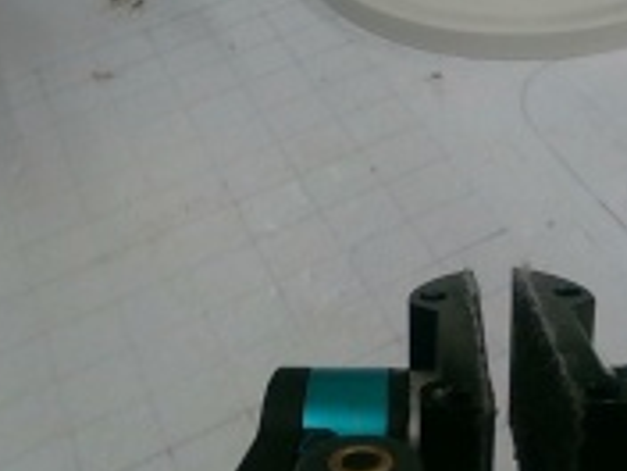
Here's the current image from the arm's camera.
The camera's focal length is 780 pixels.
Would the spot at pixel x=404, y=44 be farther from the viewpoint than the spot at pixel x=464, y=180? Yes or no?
yes

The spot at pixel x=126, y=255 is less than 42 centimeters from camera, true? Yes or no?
yes

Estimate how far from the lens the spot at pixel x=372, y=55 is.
30.9 centimeters

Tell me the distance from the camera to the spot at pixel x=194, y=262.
25.6 centimeters

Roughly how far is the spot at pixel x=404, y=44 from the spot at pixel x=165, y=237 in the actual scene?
12.1 centimeters

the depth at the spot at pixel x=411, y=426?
7.8 centimeters

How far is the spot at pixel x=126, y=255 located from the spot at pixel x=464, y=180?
11.4 centimeters

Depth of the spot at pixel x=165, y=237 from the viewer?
26.6 centimeters

